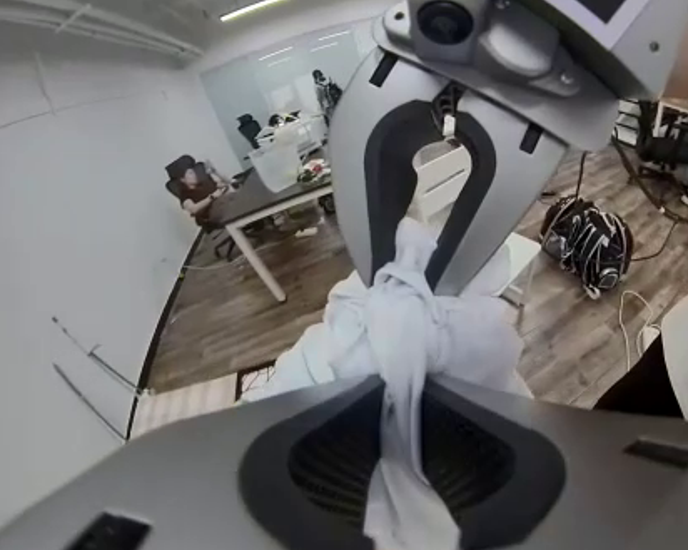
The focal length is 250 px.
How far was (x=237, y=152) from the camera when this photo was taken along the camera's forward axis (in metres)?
4.687

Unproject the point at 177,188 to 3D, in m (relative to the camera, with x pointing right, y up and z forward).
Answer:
(-1.717, 0.836, 2.314)

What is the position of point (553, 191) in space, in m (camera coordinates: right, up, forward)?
(1.886, 0.742, 1.726)

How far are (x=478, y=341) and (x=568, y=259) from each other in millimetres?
1643

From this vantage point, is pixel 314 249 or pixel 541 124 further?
pixel 314 249

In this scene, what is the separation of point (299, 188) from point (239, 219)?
1.317 feet

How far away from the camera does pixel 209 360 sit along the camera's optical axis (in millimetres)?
1770

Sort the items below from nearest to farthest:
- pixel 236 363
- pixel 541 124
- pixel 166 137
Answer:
1. pixel 541 124
2. pixel 236 363
3. pixel 166 137

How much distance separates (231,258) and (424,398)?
2801 millimetres

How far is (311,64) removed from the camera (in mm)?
3808

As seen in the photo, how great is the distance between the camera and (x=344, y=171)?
0.109 m

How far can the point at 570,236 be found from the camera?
3.562 ft

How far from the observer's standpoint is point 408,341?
10.8cm

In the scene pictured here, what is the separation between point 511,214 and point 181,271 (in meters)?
3.236

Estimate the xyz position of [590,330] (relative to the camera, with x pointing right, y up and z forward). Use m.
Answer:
(1.290, -0.337, 0.957)

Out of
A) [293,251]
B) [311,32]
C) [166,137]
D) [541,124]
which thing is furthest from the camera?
[311,32]

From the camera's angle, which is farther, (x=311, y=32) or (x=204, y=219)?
(x=311, y=32)

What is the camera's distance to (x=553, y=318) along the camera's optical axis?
109.6 cm

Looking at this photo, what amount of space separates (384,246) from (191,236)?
353.9 centimetres

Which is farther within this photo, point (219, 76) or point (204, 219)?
point (219, 76)

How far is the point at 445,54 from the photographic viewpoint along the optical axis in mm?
67

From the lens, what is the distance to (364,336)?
11.8 centimetres

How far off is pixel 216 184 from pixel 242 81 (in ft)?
9.812
